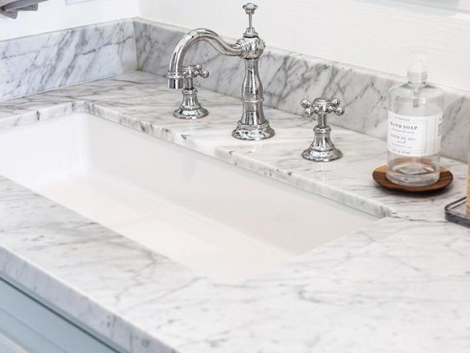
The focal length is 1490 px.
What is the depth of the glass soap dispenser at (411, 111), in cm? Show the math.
Endpoints: (418, 52), (413, 187)
Physical span ≈ 18.6 cm
Span in the image = sqrt((418 - 413)^2 + (187 - 52)^2) = 135 px
Depth = focal length * physical span / span in the image = 1490 * 18.6 / 135 = 205.3 cm
